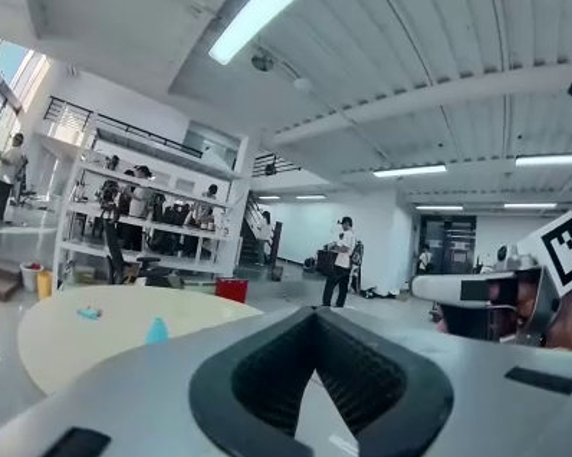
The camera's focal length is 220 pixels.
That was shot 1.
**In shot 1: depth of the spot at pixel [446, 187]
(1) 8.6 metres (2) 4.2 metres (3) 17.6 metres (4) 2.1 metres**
2

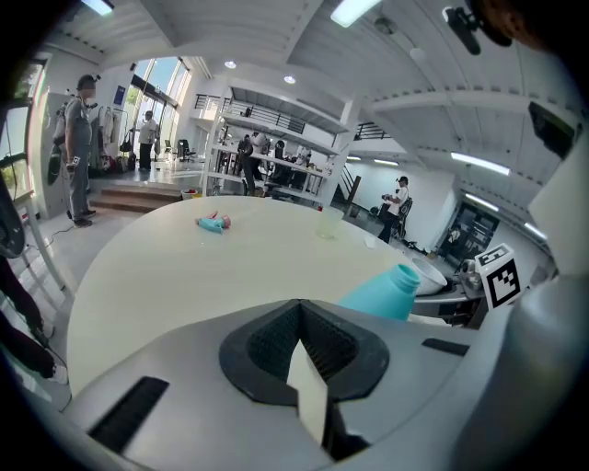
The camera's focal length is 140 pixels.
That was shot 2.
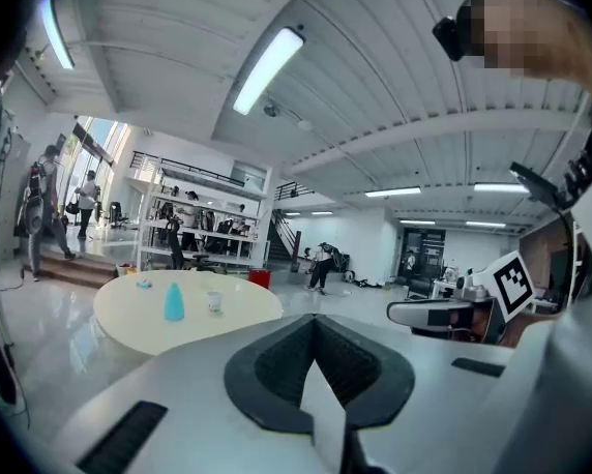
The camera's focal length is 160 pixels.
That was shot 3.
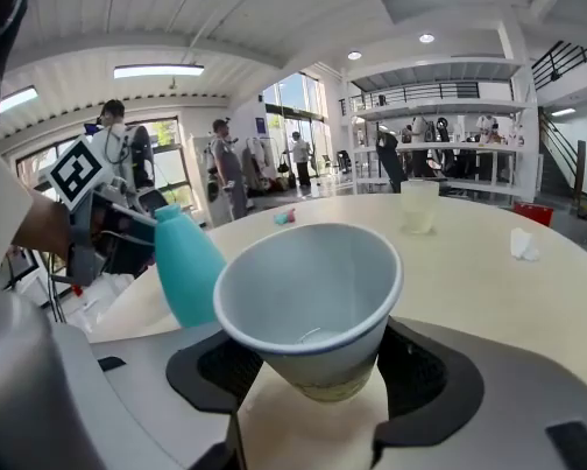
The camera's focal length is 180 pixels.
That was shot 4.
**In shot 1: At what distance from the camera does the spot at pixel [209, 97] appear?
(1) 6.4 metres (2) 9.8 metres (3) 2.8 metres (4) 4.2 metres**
3

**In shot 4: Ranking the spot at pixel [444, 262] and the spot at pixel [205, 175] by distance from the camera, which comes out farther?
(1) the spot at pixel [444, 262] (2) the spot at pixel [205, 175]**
2

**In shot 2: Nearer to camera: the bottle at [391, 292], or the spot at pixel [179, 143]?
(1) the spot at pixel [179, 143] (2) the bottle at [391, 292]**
2

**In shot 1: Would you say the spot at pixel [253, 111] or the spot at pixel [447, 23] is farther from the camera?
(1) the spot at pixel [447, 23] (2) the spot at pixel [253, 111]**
2

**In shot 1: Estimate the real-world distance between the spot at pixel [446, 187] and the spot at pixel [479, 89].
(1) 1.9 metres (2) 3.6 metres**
2

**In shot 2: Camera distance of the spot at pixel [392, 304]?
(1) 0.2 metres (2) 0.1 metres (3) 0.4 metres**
2

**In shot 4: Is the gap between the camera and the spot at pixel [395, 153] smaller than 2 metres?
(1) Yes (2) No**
1

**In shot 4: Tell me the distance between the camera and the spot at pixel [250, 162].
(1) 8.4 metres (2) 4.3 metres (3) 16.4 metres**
2

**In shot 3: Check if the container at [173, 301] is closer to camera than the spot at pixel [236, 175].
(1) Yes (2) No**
1

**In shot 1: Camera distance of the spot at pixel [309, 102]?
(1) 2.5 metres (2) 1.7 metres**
1

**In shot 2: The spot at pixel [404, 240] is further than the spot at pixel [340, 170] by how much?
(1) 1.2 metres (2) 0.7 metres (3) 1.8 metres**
3

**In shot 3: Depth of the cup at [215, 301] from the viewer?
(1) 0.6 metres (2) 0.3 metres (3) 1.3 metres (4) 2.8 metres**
1

